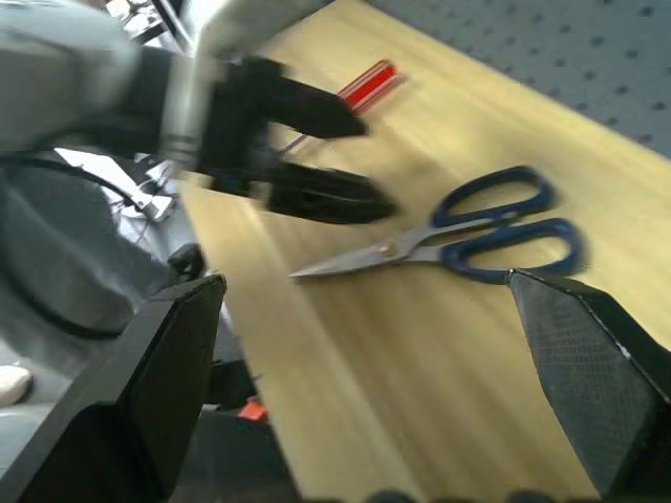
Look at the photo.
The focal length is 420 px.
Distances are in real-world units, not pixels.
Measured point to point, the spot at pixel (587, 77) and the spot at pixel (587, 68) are 0.005 m apart.
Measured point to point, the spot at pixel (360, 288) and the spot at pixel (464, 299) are 0.064 m apart.
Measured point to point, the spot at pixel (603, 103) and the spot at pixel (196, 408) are 0.293 m apart.
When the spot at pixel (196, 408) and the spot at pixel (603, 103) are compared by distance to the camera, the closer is the spot at pixel (196, 408).
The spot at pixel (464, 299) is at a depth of 0.239 m.
